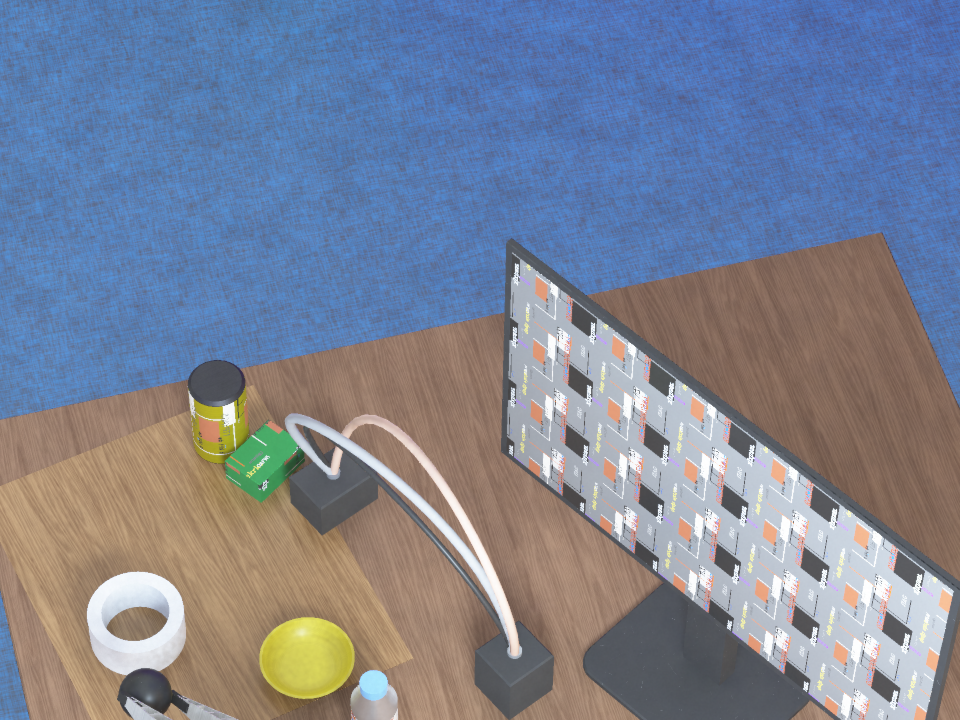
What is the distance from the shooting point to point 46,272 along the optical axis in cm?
520.6

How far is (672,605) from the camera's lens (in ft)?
12.718

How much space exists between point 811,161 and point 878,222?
0.155m

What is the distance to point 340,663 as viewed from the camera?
3.828 meters

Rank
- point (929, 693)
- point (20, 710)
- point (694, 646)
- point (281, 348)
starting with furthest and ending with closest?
point (281, 348) > point (20, 710) > point (694, 646) > point (929, 693)

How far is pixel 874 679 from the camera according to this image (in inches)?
138.62

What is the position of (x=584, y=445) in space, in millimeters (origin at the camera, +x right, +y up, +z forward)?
(112, -92, 3684)

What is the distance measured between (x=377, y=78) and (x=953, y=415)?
165.2cm

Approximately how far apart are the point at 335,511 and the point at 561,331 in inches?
18.79

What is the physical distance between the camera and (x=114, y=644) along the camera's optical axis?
379.3cm

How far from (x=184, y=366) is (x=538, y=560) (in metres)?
1.302

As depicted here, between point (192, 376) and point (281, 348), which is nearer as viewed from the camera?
point (192, 376)

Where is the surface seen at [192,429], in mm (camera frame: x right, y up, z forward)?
(-333, -81, 3977)

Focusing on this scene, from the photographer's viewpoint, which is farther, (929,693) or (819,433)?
(819,433)

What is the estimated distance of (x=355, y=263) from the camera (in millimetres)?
5222

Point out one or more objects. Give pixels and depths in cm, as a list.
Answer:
- ball (148, 689): 360.9 cm
- bottle (374, 698): 368.4 cm

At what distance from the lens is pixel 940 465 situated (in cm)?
400.8

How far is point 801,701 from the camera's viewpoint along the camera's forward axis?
380.3cm
